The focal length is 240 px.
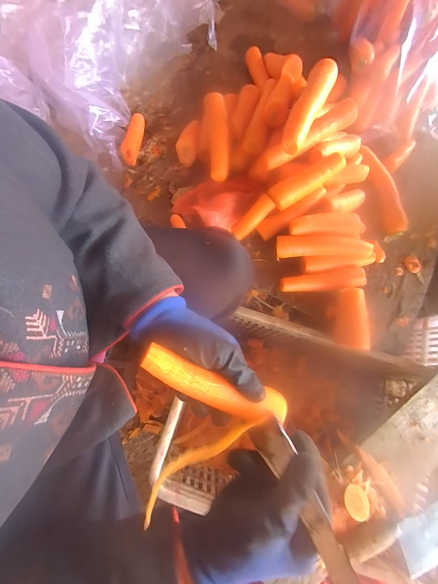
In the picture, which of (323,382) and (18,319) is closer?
(18,319)

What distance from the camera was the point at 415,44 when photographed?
48.9cm

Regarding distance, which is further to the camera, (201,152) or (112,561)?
(201,152)

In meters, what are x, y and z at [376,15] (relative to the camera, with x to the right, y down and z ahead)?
(0.333, -0.586, 0.515)

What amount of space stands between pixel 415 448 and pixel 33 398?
0.56 meters

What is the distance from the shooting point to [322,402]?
2.255ft

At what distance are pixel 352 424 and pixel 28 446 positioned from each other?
72.7 cm

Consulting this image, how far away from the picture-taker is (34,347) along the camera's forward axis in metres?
0.17

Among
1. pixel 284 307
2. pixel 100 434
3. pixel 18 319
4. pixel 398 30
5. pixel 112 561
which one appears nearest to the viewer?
pixel 18 319

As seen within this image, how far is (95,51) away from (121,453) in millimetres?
707

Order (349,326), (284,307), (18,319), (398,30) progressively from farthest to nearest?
(398,30) → (284,307) → (349,326) → (18,319)

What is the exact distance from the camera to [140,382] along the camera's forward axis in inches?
27.43

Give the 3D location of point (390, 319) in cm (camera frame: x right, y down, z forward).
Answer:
(34.0, 5.5, 48.2)

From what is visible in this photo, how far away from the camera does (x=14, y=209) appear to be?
0.508 ft

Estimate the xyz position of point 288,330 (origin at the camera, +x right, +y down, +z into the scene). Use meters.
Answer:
(0.140, 0.077, 0.488)

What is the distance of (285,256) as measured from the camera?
0.48 m

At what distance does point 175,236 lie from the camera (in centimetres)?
39.1

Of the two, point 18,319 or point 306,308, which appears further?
point 306,308

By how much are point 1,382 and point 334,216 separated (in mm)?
506

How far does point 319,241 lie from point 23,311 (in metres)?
0.45

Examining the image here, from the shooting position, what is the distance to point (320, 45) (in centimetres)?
66.4

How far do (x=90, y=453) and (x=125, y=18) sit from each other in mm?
865

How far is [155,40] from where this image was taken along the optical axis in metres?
0.57
